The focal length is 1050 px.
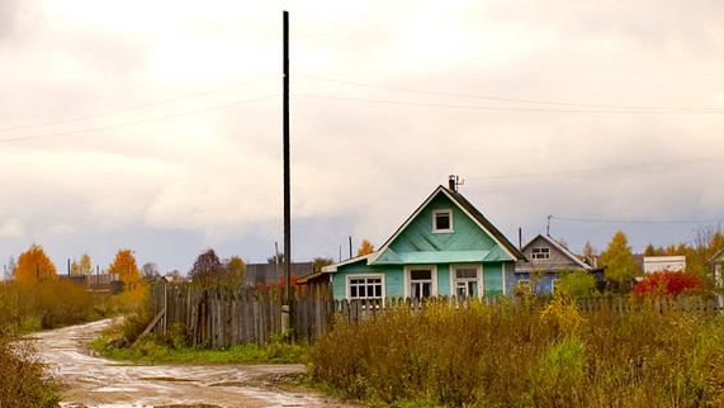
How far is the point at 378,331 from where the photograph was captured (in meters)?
19.8

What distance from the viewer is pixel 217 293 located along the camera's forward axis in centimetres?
3129

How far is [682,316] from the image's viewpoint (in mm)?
17016

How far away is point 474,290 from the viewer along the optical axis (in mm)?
41015

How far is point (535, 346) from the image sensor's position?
54.9 feet

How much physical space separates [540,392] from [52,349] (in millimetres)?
25237

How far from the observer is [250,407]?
17244mm

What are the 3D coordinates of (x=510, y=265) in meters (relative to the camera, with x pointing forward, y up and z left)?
(41.07, -2.41, -5.73)

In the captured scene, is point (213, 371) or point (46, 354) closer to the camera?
point (213, 371)

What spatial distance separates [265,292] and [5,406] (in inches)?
824

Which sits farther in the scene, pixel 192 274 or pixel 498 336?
pixel 192 274

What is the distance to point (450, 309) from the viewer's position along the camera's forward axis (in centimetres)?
2127

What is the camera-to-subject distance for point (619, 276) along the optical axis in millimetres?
80150

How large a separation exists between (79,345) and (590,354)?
2659cm

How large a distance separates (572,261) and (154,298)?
105 ft

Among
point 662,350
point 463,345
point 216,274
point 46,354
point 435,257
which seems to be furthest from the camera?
point 216,274

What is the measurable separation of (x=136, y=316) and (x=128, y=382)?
1268cm

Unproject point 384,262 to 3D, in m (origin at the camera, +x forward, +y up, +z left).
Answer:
(41.21, -2.32, -0.87)

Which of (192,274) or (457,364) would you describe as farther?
(192,274)

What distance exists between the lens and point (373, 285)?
4241cm

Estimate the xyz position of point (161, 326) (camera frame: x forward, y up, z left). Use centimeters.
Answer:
(3216, -379, 619)

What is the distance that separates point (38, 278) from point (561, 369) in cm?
5596

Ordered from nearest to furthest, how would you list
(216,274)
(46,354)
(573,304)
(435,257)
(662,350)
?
(662,350) < (573,304) < (46,354) < (435,257) < (216,274)
